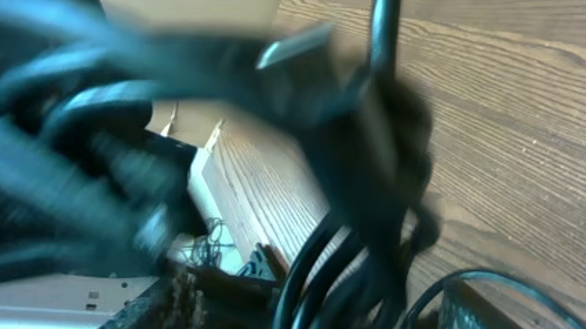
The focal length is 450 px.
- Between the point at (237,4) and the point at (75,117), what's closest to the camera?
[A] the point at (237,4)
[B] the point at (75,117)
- [B] the point at (75,117)
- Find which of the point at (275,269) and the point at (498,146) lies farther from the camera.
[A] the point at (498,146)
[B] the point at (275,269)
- [B] the point at (275,269)
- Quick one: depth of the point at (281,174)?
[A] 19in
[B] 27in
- [B] 27in
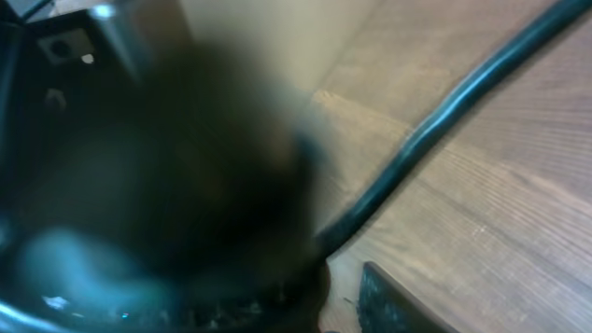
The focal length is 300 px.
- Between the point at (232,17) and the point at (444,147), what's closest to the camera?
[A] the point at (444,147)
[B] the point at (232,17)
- [A] the point at (444,147)
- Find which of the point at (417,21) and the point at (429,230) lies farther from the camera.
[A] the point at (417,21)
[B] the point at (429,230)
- [A] the point at (417,21)
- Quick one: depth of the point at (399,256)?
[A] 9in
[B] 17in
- [B] 17in
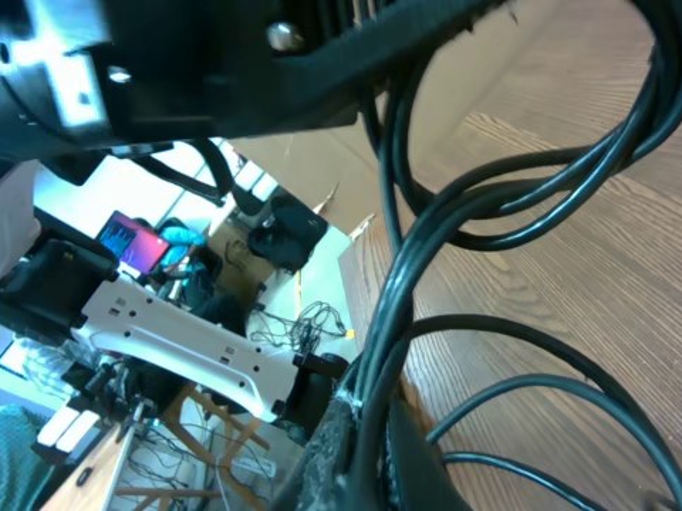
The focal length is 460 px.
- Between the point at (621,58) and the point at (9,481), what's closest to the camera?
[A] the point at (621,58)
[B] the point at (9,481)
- [A] the point at (621,58)
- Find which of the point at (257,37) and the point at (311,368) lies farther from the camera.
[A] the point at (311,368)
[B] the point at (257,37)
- [A] the point at (311,368)
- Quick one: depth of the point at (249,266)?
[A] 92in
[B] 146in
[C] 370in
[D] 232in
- [B] 146in
